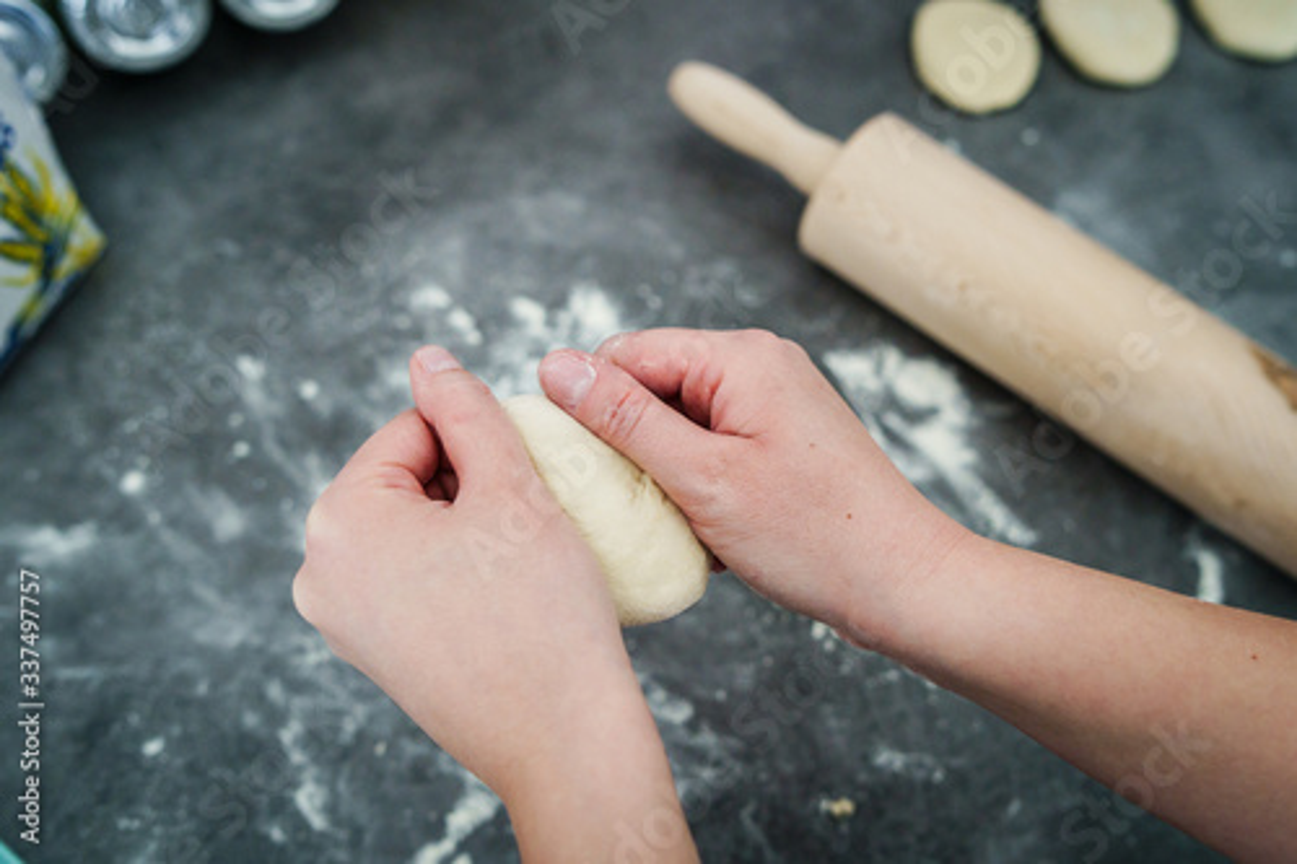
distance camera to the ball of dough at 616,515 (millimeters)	427
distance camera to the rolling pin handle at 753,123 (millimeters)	577
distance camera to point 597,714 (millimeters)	373
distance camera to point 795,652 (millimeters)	547
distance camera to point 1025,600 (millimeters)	412
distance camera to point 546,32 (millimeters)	650
